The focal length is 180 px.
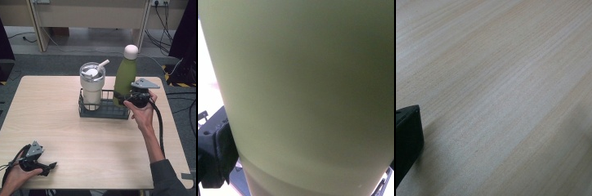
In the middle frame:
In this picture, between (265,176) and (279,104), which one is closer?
(279,104)

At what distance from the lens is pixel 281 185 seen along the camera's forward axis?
6.9cm

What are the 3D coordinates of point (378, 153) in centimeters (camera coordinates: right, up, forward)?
(2.6, -1.7, 5.6)

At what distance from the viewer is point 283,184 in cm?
6.8

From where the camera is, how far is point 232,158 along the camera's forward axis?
7.9 centimetres

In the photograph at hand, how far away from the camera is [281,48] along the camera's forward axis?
0.038m

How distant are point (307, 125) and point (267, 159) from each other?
0.024 metres

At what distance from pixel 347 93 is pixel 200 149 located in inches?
2.33

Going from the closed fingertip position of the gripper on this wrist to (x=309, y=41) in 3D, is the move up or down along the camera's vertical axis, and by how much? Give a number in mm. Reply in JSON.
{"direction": "up", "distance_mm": 18}

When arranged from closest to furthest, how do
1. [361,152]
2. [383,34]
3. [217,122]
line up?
[383,34] → [361,152] → [217,122]

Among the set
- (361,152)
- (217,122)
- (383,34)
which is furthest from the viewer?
(217,122)

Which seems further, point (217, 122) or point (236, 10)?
point (217, 122)

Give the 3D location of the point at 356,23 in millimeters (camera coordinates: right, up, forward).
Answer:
(11, 14, 33)

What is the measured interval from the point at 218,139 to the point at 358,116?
5.3cm

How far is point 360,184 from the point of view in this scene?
6.7 cm

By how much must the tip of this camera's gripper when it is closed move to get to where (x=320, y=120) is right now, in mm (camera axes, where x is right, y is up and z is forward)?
(0, 1, -66)

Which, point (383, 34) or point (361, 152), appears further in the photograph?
point (361, 152)

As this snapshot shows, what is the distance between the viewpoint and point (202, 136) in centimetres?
6.6

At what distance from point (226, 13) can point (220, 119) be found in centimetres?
5.1

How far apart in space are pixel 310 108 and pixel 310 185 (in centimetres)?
3.6

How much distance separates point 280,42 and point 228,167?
0.208ft

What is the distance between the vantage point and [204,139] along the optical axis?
0.066m

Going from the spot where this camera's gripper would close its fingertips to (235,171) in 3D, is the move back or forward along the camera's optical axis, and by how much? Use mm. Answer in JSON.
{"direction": "forward", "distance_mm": 152}

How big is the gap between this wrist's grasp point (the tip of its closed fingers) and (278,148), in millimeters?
58

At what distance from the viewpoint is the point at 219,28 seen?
42 mm

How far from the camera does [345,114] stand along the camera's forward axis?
45mm

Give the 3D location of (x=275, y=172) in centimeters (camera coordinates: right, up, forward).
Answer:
(-0.8, -2.7, 6.5)
